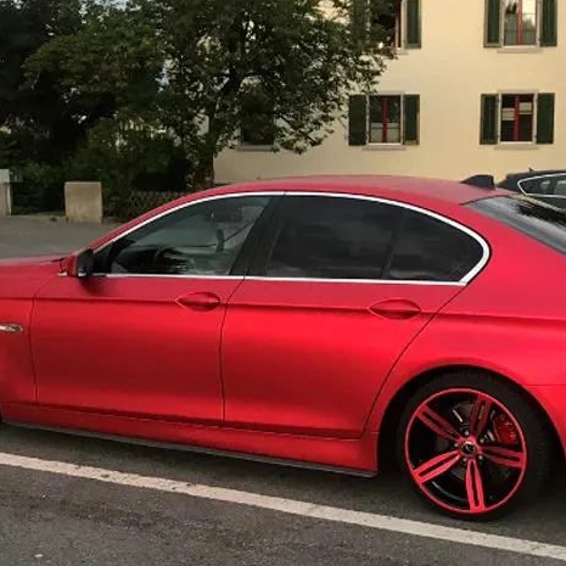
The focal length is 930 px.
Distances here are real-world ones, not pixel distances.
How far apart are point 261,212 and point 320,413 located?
100cm

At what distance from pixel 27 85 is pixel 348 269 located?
25.4m

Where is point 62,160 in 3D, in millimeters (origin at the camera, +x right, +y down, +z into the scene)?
(-6980, -3905, 29536)

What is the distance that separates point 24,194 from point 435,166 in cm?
1273

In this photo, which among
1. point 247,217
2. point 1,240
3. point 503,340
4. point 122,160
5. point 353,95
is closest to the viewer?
point 503,340

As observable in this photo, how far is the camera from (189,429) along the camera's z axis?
4.47 m

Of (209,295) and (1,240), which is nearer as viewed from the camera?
(209,295)

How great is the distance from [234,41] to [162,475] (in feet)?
56.7

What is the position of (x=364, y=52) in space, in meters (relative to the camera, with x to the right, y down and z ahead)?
(1.92, -5.43, 21.60)

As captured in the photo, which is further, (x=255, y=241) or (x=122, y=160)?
(x=122, y=160)

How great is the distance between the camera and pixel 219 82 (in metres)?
21.1

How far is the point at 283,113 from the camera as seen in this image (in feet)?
71.5

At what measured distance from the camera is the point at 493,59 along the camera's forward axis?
94.8 feet

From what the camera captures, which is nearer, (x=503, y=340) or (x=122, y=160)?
(x=503, y=340)

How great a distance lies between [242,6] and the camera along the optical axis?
782 inches

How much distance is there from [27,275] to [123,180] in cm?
1726

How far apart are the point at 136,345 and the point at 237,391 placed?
1.87 feet

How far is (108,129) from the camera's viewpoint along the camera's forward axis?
849 inches

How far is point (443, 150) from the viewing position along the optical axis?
96.9 feet

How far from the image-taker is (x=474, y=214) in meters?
4.10

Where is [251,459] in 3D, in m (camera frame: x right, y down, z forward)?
(-0.14, 0.81, 4.39)

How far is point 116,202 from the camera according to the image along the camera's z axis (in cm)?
2229

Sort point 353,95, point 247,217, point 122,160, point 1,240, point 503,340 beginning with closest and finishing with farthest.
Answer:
point 503,340 < point 247,217 < point 1,240 < point 122,160 < point 353,95
